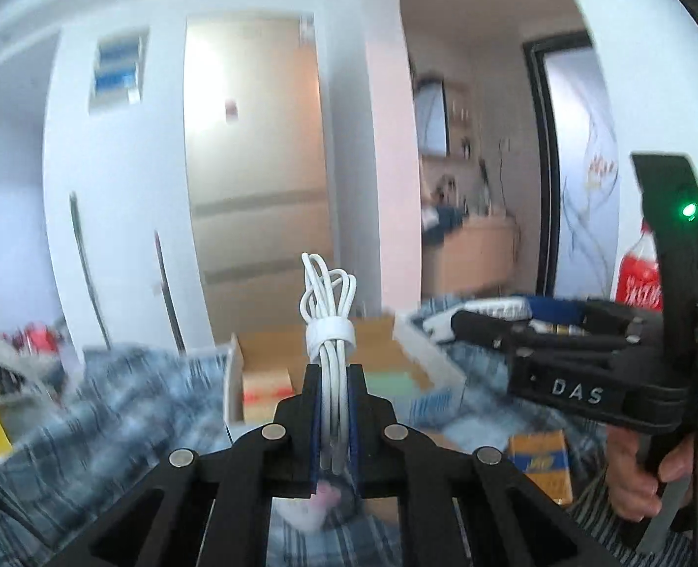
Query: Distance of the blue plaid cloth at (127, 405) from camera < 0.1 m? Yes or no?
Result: no
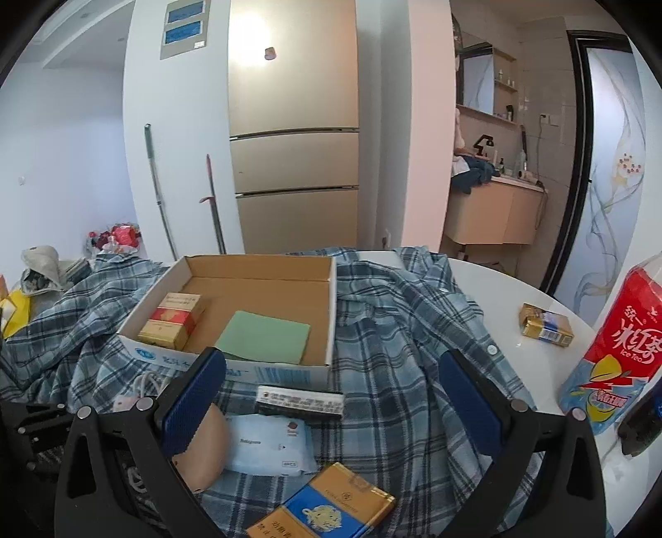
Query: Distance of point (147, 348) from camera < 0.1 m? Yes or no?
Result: no
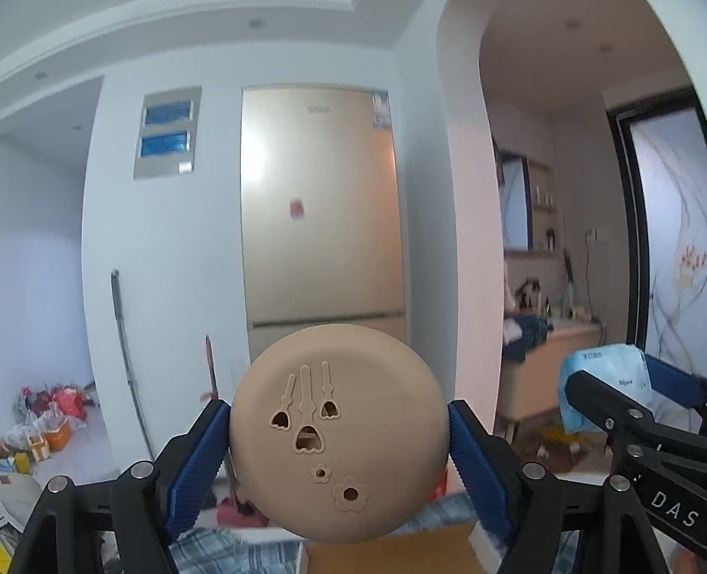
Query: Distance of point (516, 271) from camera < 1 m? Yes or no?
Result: no
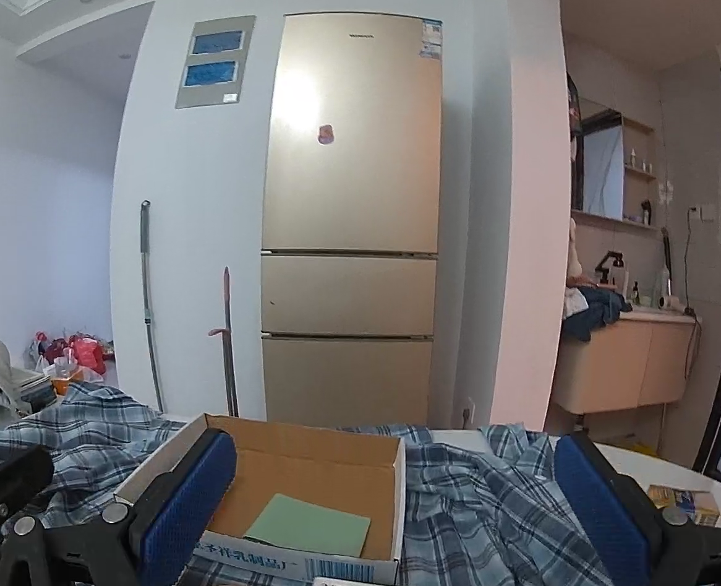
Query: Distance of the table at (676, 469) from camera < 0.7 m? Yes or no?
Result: yes
